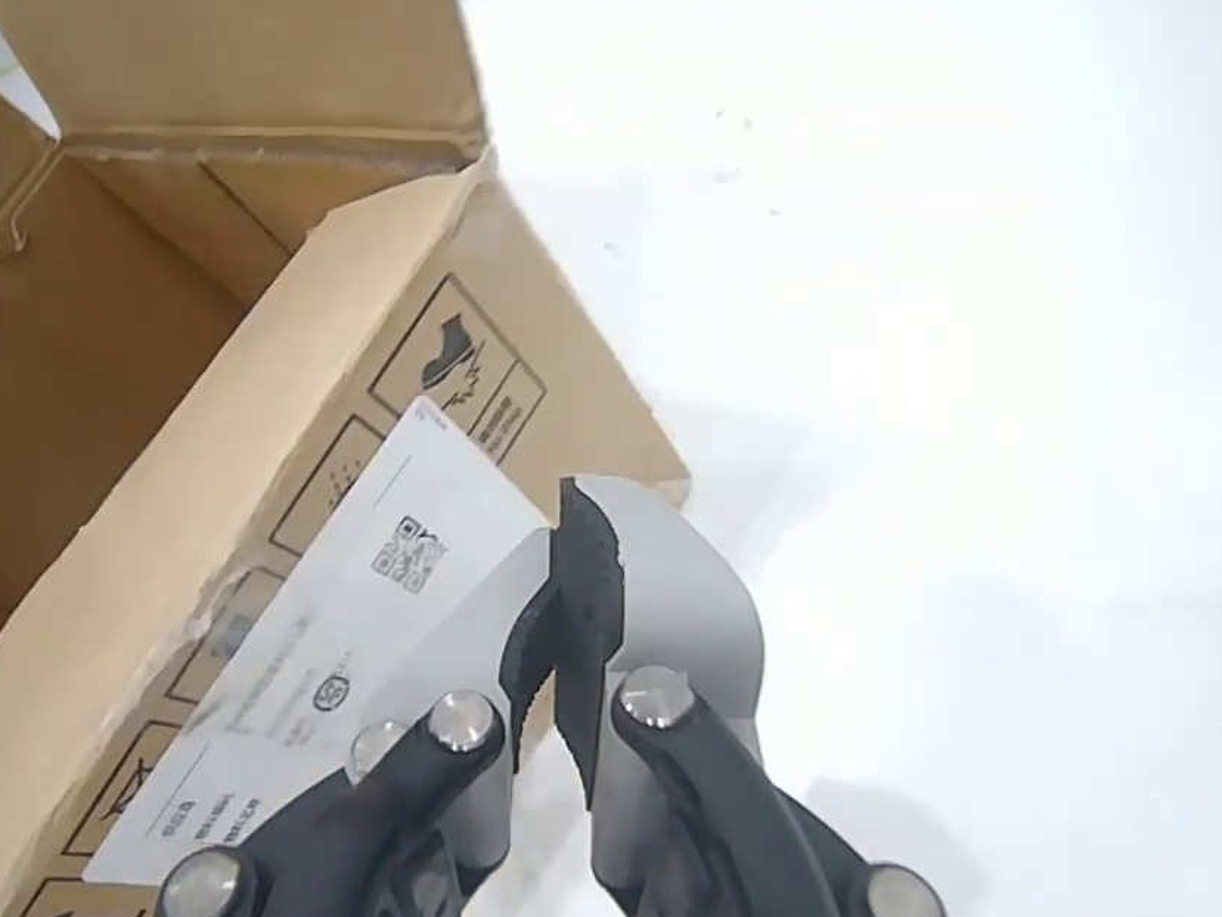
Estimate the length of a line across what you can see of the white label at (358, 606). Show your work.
Actual size ≈ 12.9 cm
Edges: (130, 883), (484, 456)
Apparent size = √((484 - 130)² + (883 - 456)²) = 555 px
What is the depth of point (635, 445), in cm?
24.3
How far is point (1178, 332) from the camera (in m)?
0.22
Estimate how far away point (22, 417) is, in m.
0.35
